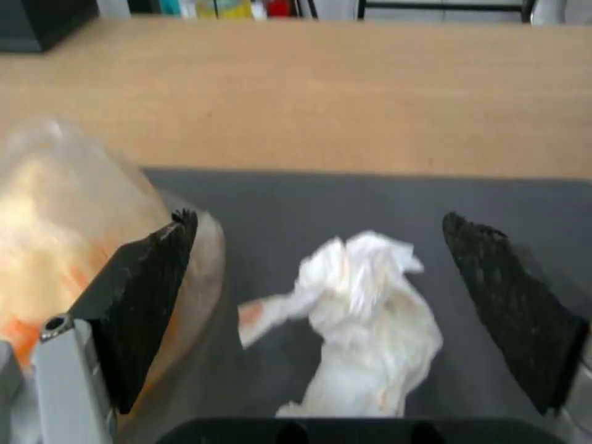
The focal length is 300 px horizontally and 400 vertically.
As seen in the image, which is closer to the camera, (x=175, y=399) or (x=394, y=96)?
(x=175, y=399)

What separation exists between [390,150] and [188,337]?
0.16m

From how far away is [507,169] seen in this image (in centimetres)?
20.9

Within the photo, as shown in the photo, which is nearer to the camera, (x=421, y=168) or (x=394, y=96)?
(x=421, y=168)

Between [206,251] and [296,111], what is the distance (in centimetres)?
13.4

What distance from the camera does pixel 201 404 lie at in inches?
4.26

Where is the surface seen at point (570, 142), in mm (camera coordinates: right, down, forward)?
(216, -48, 236)

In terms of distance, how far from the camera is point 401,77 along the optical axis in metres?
0.29

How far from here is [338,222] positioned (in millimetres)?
168

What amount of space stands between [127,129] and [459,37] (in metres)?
0.38

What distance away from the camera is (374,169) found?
0.662 ft

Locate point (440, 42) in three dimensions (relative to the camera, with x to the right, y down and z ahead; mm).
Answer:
(169, -161, 354)

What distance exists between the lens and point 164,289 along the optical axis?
99mm

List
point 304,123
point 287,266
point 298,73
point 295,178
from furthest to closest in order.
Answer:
point 298,73 → point 304,123 → point 295,178 → point 287,266

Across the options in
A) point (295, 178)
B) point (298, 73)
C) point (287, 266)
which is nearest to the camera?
point (287, 266)

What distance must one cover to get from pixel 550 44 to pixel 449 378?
0.42 m

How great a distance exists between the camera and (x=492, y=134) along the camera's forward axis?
23.6 cm

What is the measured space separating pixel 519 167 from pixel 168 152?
0.816ft

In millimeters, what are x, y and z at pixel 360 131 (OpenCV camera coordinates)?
(48, -53, 230)

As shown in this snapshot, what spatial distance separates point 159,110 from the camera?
24.4cm

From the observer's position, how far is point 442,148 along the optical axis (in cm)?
22.1

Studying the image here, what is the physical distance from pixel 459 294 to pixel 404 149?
0.323ft
